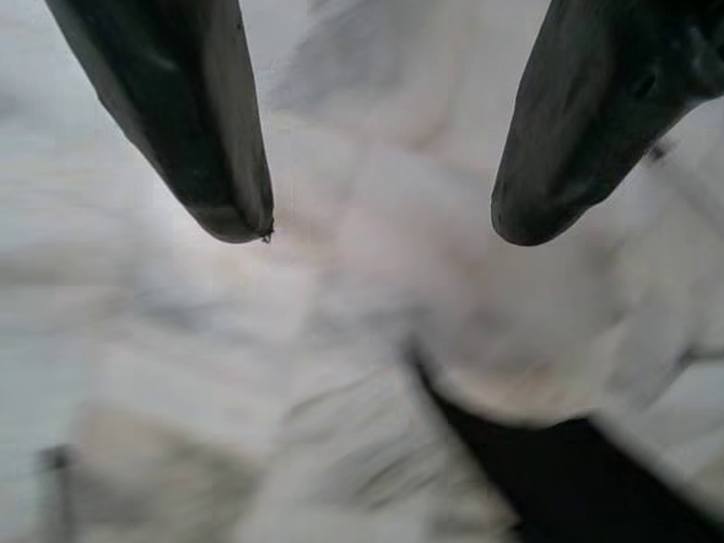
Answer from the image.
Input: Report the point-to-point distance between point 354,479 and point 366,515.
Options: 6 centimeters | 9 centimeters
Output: 9 centimeters
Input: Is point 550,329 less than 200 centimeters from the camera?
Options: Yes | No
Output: Yes
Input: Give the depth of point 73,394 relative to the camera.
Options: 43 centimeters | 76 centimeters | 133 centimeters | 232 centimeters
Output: 76 centimeters
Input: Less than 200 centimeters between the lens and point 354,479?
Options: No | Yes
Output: Yes
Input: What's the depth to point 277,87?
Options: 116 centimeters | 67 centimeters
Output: 67 centimeters
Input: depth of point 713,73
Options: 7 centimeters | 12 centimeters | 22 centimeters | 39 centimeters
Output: 7 centimeters
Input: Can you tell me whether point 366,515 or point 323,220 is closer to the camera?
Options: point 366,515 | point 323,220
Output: point 323,220
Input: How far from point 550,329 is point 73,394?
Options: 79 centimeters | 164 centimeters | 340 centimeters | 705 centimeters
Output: 79 centimeters
